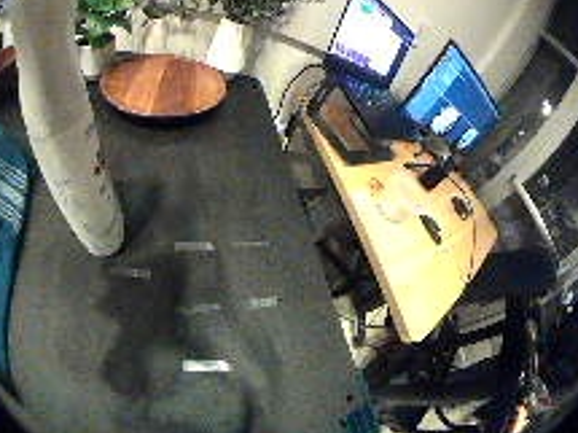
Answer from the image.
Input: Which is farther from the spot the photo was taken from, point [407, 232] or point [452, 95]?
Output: point [452, 95]
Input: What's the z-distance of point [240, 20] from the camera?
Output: 29.7 cm
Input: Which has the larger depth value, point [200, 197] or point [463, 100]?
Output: point [463, 100]
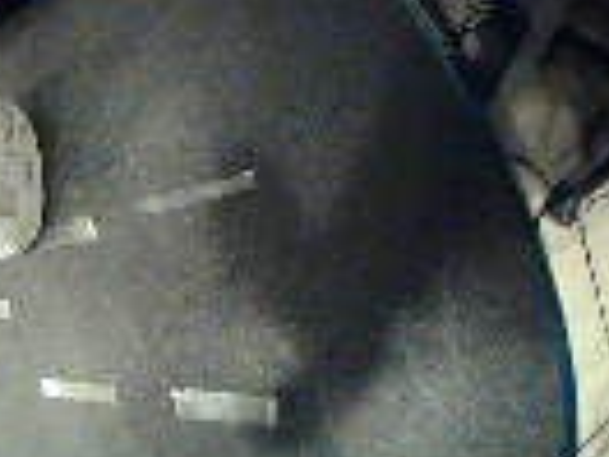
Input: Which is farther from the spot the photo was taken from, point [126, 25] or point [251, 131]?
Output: point [126, 25]
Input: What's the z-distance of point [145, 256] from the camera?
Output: 13.0 cm
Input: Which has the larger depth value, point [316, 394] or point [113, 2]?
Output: point [113, 2]
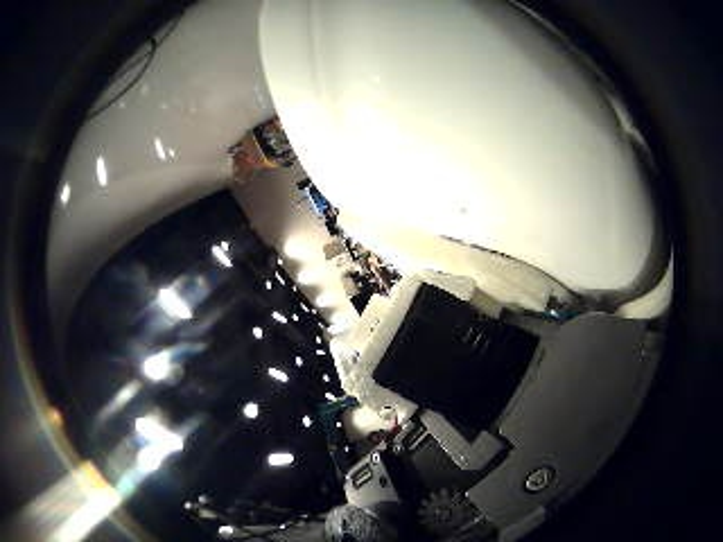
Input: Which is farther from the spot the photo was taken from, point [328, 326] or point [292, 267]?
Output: point [328, 326]
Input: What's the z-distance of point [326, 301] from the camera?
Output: 685.0 cm
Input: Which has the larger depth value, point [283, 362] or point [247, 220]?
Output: point [247, 220]
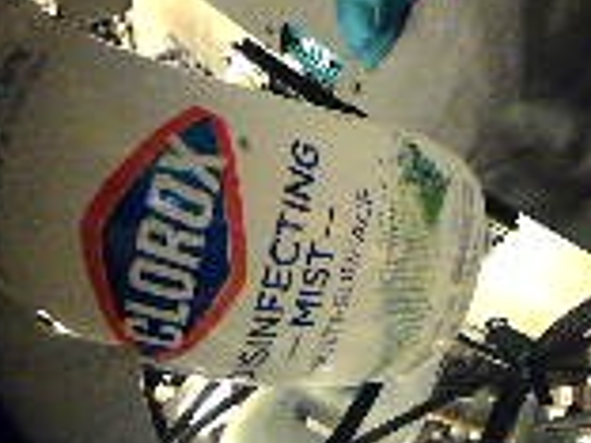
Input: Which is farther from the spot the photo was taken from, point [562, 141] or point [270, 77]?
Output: point [270, 77]
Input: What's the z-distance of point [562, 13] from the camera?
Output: 8.6 cm
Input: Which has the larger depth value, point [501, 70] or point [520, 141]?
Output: point [520, 141]
